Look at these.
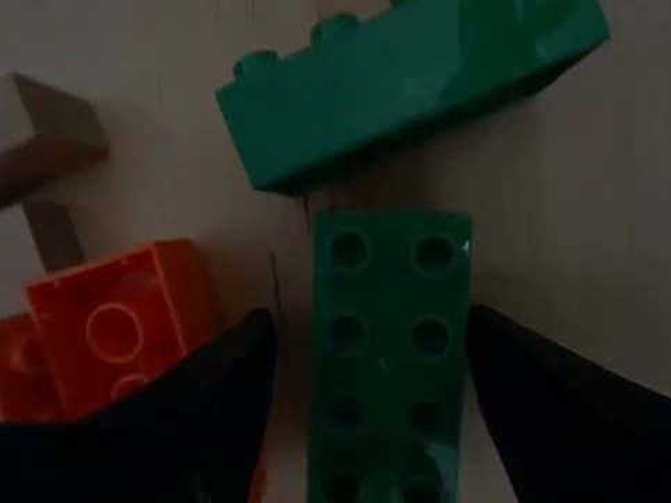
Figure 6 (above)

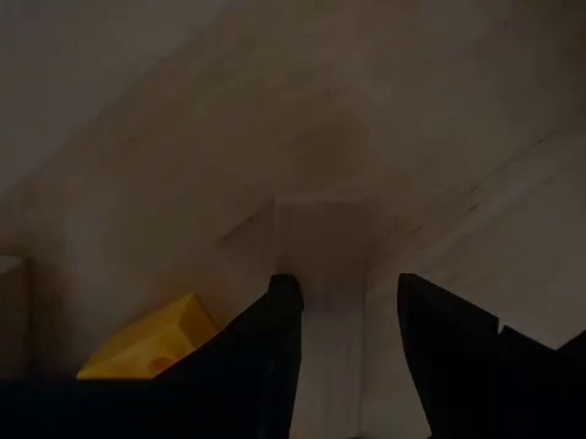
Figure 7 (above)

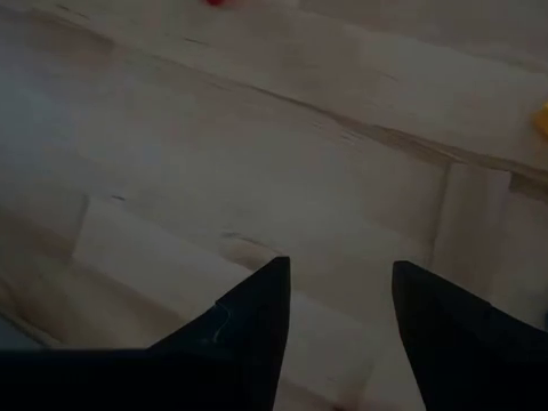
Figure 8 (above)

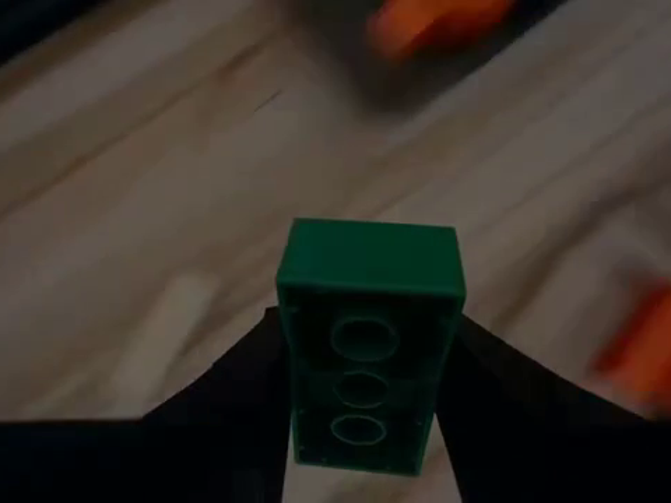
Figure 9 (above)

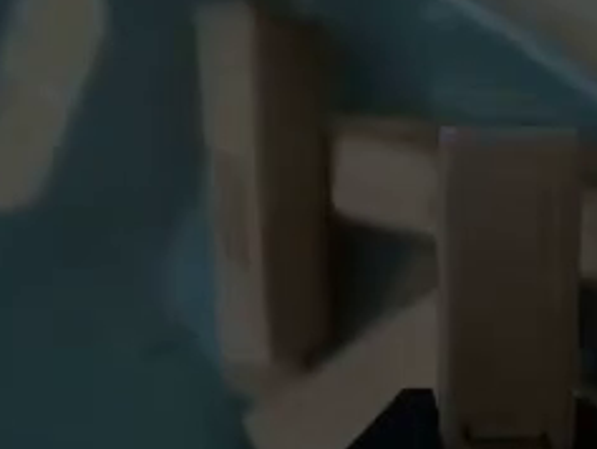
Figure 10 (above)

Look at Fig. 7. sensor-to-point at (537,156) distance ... 11.0 cm
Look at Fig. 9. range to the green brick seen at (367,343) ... 8.4 cm
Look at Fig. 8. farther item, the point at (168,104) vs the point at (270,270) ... the point at (168,104)
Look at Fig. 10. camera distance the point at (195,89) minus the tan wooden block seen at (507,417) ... 13.0 cm
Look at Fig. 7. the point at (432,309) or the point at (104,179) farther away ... the point at (104,179)
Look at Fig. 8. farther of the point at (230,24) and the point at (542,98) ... the point at (230,24)
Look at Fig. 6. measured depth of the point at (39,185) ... 11.2 cm
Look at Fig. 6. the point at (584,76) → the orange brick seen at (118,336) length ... 11.4 cm
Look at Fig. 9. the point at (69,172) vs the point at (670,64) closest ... the point at (69,172)
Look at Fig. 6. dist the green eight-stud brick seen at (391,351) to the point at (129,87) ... 8.7 cm
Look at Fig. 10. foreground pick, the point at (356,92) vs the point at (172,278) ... the point at (356,92)
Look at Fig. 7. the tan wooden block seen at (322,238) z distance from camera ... 10.5 cm
